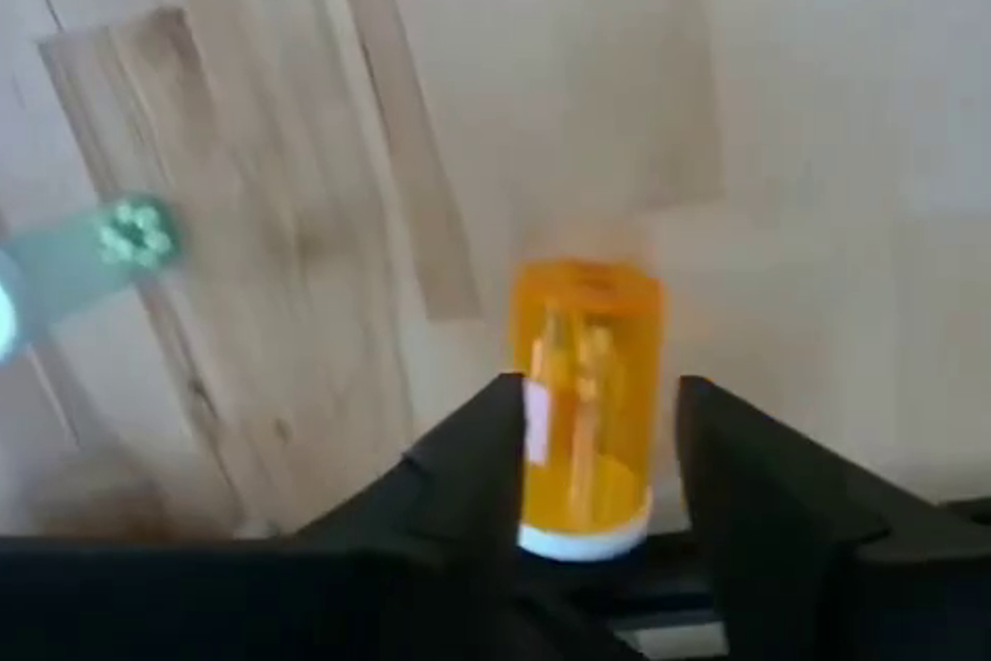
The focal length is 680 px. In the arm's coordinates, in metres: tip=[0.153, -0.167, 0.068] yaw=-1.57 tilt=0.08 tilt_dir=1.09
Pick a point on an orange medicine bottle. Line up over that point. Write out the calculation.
Orange medicine bottle: at (587, 399)
Where the gripper would land: (611, 328)
Error right in the picture ≈ -0.004 m
Error up in the picture ≈ -0.013 m
Picture right, in the arm's axes = (cos(yaw), sin(yaw)) = (cos(-1.57), sin(-1.57)) = (0.001, -1.000)
Picture up, in the arm's axes = (-sin(yaw), cos(yaw)) = (1.000, 0.001)
Move = error right · picture right + error up · picture up = -0.004 · (0.001, -1.000) + (-0.013) · (1.000, 0.001) = (-0.013, 0.004) m
Goal = tip + move = (0.153, -0.167) + (-0.013, 0.004) = (0.140, -0.163) m
Length of the move = √((-0.013)² + 0.004²) = 0.014 m
Lined up before the move (within 0.02 m)? 0.014 < 0.02, so yes
